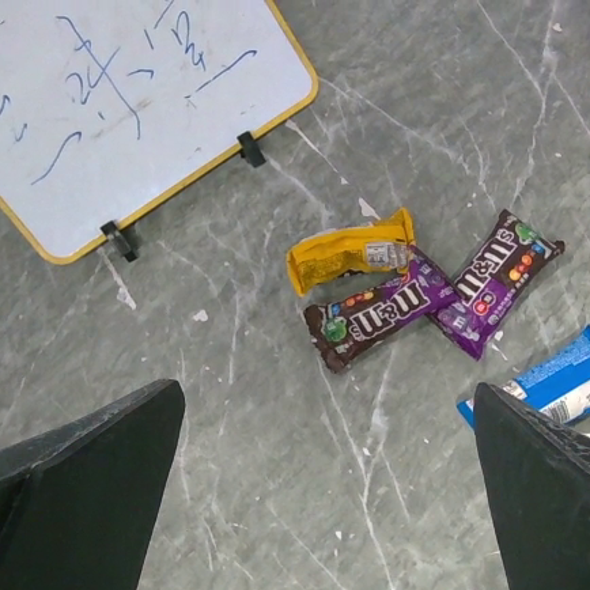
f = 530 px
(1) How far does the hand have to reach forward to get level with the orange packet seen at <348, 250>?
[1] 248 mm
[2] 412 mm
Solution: [1]
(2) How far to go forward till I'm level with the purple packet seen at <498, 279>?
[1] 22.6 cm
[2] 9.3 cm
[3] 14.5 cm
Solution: [1]
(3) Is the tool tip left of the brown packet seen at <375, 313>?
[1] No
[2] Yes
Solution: [2]
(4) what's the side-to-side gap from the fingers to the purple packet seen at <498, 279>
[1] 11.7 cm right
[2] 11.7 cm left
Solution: [1]
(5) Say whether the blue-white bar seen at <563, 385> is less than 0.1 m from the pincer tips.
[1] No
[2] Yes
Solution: [1]
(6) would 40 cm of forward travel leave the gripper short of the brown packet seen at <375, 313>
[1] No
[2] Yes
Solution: [1]
